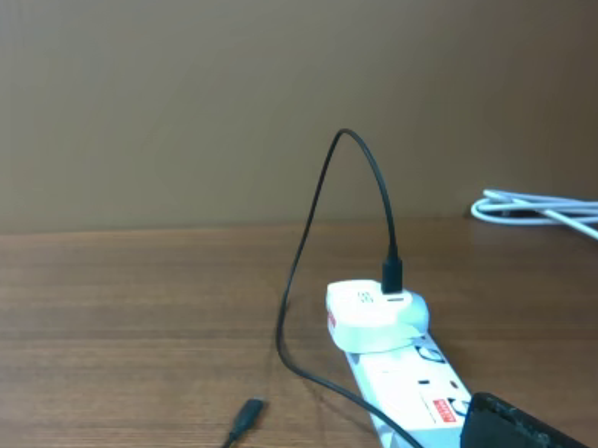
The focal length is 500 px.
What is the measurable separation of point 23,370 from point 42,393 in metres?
0.036

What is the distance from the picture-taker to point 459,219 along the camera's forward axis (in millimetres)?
645

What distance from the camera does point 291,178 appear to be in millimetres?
613

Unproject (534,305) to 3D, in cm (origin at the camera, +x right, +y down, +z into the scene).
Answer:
(20.7, 7.3, 47.5)

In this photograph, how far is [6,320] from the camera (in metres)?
0.423

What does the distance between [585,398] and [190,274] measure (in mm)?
345

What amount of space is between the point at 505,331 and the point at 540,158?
0.285m

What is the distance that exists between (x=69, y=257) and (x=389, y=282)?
0.368 meters

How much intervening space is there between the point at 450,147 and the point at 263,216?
0.236m

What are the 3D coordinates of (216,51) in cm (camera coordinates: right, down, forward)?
(-9.2, -19.0, 54.2)

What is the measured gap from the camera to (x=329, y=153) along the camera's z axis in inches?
23.62

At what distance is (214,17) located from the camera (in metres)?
0.528

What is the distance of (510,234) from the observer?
0.605m

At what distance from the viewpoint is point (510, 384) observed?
1.237 ft

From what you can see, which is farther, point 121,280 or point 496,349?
point 121,280

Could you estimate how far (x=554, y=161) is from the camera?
64.1cm

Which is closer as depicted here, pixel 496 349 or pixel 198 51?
pixel 496 349

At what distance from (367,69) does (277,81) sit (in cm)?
10.1

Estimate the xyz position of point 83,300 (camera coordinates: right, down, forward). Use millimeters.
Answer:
(-210, 75, 457)

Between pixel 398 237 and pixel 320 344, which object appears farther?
pixel 398 237

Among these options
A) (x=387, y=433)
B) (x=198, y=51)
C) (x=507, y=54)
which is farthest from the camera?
(x=507, y=54)

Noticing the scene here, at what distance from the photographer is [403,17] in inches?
21.78

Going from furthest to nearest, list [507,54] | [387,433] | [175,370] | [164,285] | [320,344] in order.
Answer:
[507,54], [164,285], [320,344], [175,370], [387,433]
